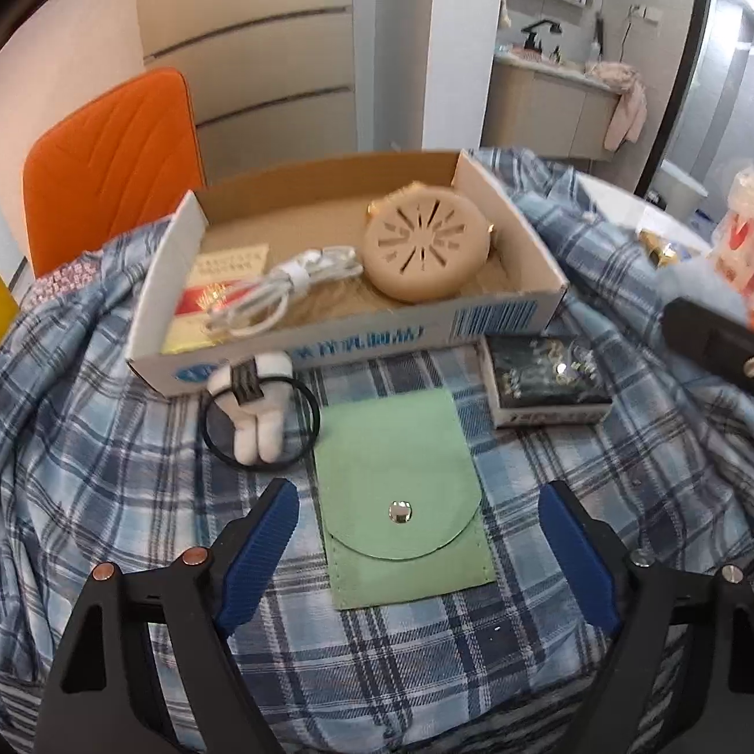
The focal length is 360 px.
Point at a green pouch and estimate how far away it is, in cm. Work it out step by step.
Pixel: (383, 451)
Edges: (320, 511), (479, 485)
Size in pixels = √((479 − 320)² + (511 − 485)²) = 161 px
True size ≈ 7.1 cm
Distance = focal length × true size ÷ size in pixels = 360 × 7.1 ÷ 161 = 15.9 cm
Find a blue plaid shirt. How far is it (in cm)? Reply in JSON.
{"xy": [122, 475], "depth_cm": 14.4}
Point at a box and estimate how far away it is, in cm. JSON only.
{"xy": [312, 205], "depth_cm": 26.7}
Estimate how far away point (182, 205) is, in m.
0.209
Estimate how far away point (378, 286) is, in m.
0.213
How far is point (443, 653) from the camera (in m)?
0.117
